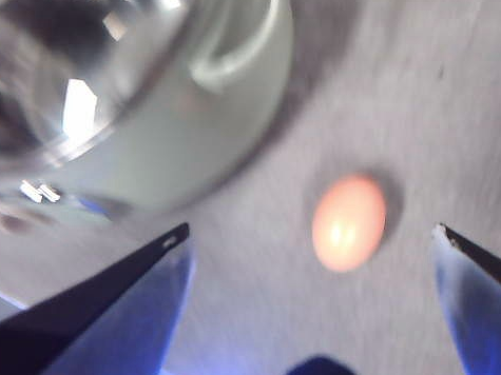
gap between jaw tips and the egg?
Answer:
6.0 inches
